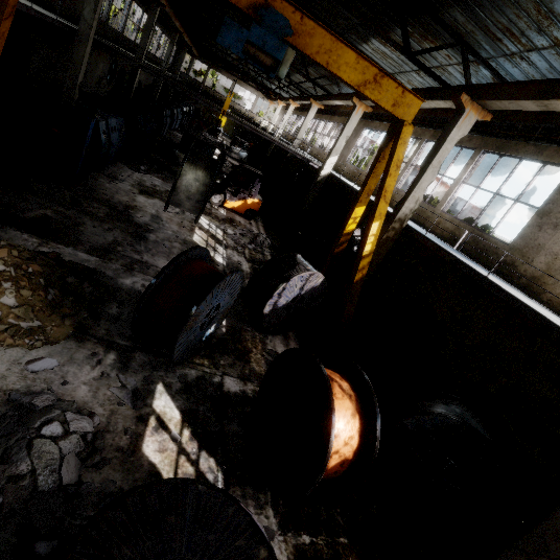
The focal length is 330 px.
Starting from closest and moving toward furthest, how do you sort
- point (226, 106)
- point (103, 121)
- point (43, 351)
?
point (43, 351) → point (226, 106) → point (103, 121)

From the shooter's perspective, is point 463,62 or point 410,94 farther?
point 463,62

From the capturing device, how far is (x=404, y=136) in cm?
881

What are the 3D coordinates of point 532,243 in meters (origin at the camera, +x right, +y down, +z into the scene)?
(7.22, -1.04, 9.26)

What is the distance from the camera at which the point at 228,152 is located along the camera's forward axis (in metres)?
34.6

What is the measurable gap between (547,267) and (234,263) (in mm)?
9294

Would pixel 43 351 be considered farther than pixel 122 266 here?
No

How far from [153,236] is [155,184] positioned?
5.60 metres

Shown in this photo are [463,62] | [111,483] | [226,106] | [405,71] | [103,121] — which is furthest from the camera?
[405,71]

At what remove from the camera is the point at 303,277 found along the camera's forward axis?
8.19 meters

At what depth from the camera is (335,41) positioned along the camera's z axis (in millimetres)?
7952

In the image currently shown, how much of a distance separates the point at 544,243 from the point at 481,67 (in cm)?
655

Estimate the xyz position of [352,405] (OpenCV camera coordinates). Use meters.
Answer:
(1.06, 1.82, 4.86)

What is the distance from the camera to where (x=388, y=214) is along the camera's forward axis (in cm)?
1208

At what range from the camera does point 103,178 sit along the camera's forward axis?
12.8 m

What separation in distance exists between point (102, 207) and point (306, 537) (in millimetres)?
10198

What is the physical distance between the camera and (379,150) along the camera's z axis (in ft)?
32.0

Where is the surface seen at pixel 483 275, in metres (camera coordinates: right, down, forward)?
(4.66, -0.12, 7.48)

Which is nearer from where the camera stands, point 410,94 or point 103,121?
point 410,94

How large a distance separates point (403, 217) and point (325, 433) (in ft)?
26.2

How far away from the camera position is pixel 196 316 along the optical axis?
5.62 meters

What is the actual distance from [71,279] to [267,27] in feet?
23.0

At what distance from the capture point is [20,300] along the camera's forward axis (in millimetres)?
5670
